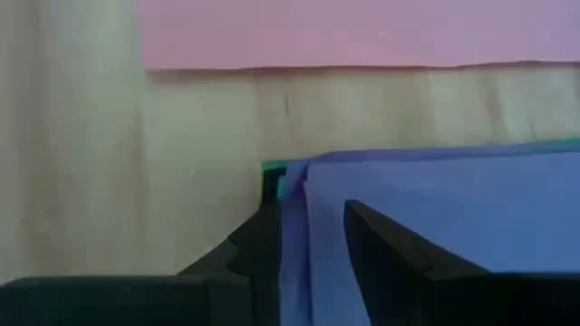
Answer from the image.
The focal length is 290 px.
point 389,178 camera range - 12.6 cm
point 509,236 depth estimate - 14.3 cm
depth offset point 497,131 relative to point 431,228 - 2.2 cm
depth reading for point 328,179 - 11.8 cm
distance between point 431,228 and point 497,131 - 6.8 cm
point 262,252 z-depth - 6.7 cm
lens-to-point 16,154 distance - 10.0 cm
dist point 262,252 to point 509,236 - 13.8 cm
